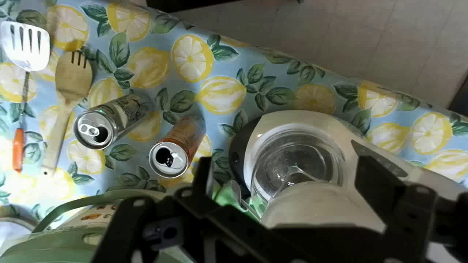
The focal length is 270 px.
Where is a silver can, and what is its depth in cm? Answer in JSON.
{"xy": [104, 122], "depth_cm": 35.5}
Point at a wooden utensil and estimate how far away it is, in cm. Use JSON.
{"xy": [74, 73], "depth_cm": 48.1}
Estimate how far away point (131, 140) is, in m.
0.523
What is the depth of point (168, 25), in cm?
45.4
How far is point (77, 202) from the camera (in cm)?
47.1
